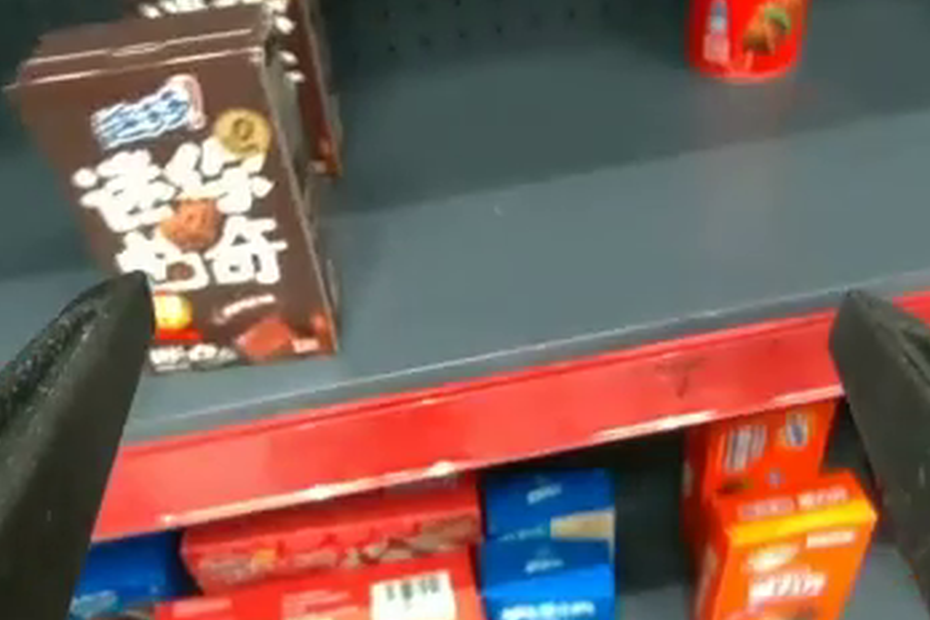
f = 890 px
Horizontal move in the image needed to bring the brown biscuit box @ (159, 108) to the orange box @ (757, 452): right.
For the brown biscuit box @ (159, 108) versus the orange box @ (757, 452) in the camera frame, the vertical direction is up.
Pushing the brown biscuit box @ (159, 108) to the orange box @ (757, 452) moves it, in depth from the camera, farther
